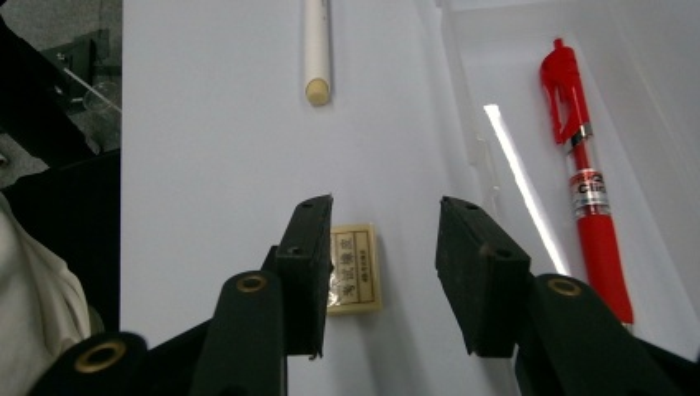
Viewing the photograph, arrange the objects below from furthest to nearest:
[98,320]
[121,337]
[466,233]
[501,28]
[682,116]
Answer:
[98,320] > [501,28] > [682,116] > [466,233] > [121,337]

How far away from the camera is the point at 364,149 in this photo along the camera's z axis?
16.9 cm

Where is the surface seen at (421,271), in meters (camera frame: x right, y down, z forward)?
(0.029, 0.029, 0.143)

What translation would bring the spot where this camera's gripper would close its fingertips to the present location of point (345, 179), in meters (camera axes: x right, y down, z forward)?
(-0.010, -0.015, 0.051)

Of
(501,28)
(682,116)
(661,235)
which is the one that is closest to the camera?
(661,235)

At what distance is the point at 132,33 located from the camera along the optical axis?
221 millimetres

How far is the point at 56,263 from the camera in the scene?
26.8 cm

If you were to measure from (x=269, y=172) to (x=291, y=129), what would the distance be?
2.5 cm

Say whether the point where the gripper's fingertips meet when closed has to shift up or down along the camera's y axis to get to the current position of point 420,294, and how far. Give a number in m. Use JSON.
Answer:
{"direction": "down", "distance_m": 0.031}

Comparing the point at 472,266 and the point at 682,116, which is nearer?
the point at 472,266

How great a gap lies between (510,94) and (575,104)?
0.03 meters

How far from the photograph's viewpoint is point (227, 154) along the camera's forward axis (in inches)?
6.94

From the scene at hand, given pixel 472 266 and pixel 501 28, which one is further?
pixel 501 28

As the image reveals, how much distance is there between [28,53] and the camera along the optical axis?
1.11 metres

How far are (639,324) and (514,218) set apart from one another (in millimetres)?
55

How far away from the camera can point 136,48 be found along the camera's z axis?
8.47 inches

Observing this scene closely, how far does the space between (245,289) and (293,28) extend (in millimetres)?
184

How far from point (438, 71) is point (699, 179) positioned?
120mm

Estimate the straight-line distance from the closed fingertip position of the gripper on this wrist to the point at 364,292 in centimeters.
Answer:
3.3

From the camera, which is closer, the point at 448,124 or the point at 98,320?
the point at 448,124

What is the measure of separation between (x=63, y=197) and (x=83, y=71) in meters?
1.17

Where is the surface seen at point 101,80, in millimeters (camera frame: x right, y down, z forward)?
(-831, -395, 1194)

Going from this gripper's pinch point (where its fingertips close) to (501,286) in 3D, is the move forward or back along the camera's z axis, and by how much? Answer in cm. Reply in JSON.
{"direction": "back", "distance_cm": 4.4}

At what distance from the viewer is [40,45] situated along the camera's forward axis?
4.294 ft

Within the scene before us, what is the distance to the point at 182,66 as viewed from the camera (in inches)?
8.04

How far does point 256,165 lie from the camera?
0.17 metres

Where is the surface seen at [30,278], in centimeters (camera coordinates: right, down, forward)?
(-21.9, 5.5, 24.5)
